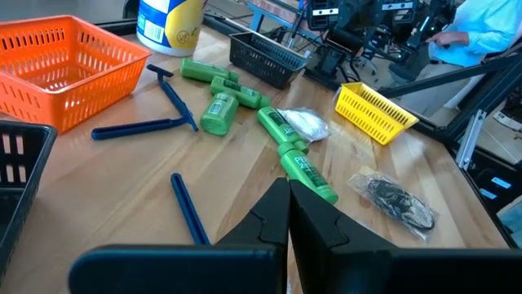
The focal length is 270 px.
Q: How should the TCP move, along its own three axes, to reach the razors at (167, 91) (centimeters)? Positive means right and down and forward.
A: [-14.8, -0.5, 28.7]
